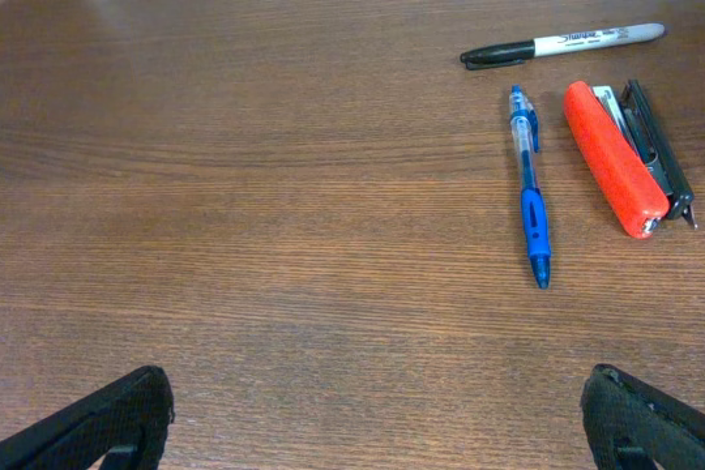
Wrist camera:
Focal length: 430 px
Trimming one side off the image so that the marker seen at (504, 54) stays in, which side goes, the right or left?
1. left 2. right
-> 1
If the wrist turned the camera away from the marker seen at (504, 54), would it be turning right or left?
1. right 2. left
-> 2
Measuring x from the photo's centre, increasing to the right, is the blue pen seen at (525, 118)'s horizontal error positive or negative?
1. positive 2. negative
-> 1
